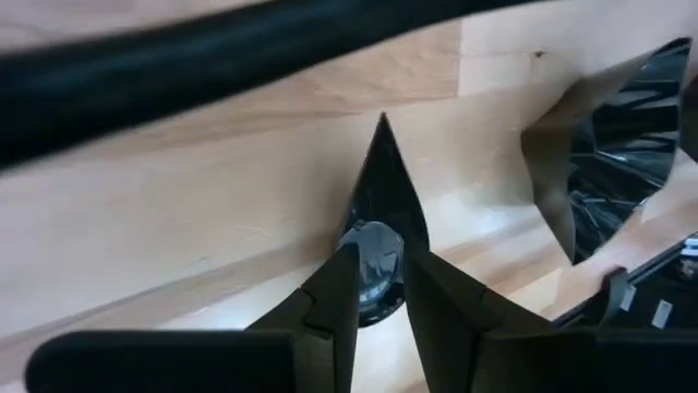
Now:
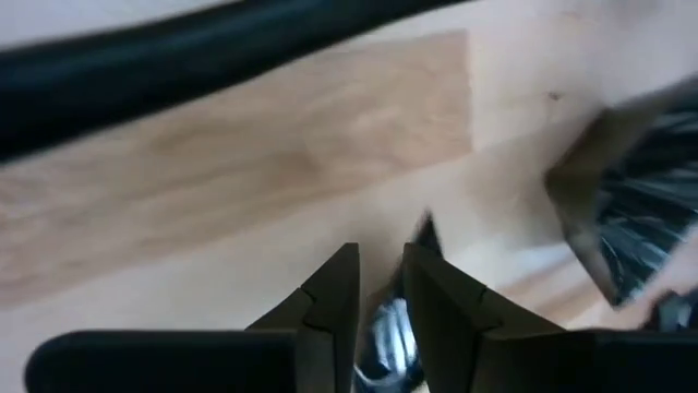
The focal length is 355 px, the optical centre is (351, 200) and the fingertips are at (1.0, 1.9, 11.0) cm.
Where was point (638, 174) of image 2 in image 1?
[605, 142]
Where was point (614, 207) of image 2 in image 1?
[581, 173]
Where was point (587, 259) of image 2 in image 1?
[554, 220]
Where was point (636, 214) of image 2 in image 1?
[600, 182]
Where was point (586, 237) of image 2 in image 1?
[554, 195]
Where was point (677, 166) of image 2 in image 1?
[640, 136]
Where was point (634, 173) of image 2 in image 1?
[602, 141]
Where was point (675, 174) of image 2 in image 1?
[638, 143]
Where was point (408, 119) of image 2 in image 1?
[400, 52]
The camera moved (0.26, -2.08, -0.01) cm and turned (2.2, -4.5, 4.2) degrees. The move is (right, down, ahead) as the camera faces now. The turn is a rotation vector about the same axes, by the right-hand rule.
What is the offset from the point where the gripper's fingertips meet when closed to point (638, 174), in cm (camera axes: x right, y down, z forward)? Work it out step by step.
Same point in image 1: (605, 142)
Lens distortion: small
Corrected for the turn = (605, 142) rotated by (-2.2, 4.5, -4.2) degrees = (643, 132)
Shift in y = 132 − 174 = -42 px
Pixels from centre = 132 − 200 = -68 px
Depth = (focal length × move down − pixels from centre × move ahead) / shift = (355 × (-2.08) − (-68) × (-0.01)) / (-42) = (-738.4 − 0.68) / (-42) = -739.08 / (-42) = 17.6 cm
Right of the camera ≈ 14.5 cm
Down from the camera ≈ -1.3 cm
From the fingertips = (right, down, depth) − fingertips = (14.5, -1.3, 17.6) − (1.0, 1.9, 11.0) = (13.5, -3.2, 6.6) cm
Between the fingers? no
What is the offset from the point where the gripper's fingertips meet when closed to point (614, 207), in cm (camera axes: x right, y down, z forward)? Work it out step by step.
Same point in image 1: (581, 173)
Lens distortion: small
Corrected for the turn = (581, 173) rotated by (-2.2, 4.5, -4.2) degrees = (620, 167)
Shift in y = 167 − 207 = -40 px
Pixels from centre = 167 − 200 = -33 px
Depth = (focal length × move down − pixels from centre × move ahead) / shift = (355 × (-2.08) − (-33) × (-0.01)) / (-40) = (-738.4 − 0.33) / (-40) = -738.73 / (-40) = 18.5 cm
Right of the camera ≈ 13.9 cm
Down from the camera ≈ 0.4 cm
From the fingertips = (right, down, depth) − fingertips = (13.9, 0.4, 18.5) − (1.0, 1.9, 11.0) = (12.9, -1.5, 7.5) cm
Between the fingers? no
